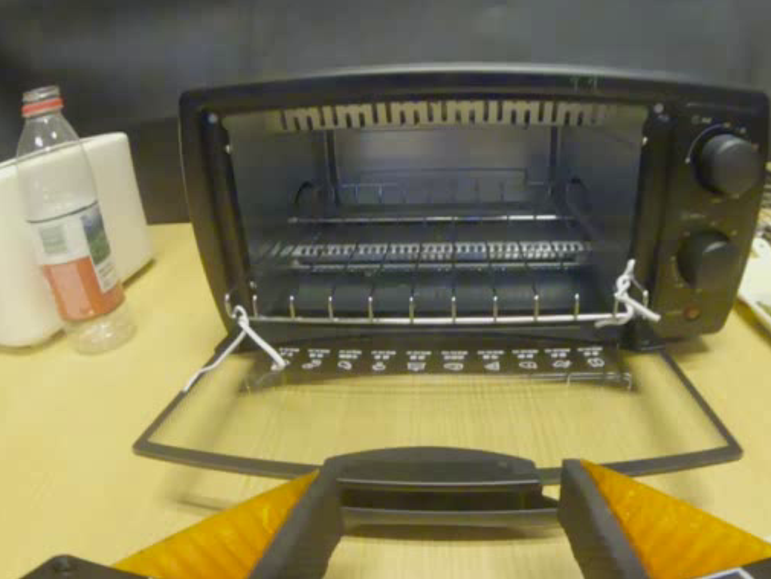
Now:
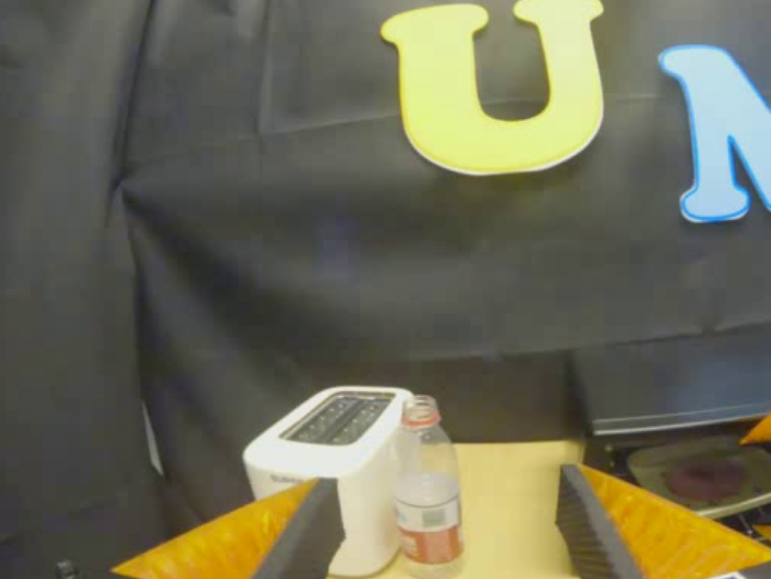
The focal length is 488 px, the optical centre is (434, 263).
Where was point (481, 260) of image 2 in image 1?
[230, 18]
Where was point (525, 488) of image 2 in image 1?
hidden
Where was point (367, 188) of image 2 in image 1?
out of view
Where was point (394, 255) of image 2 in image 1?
[148, 25]
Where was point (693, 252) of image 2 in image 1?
[490, 0]
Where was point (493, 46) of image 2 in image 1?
out of view
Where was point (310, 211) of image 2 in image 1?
out of view
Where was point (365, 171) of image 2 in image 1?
out of view
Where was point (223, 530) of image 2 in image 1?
on the gripper
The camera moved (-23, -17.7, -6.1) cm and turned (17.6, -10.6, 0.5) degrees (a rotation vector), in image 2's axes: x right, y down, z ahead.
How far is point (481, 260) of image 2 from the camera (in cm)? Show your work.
In image 1: (230, 18)
Lens distortion: too large to triangulate
Depth by eye ≈ 71.5 cm
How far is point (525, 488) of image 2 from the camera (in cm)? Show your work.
In image 1: hidden, so can't triangulate
Depth by eye ≈ 58.1 cm
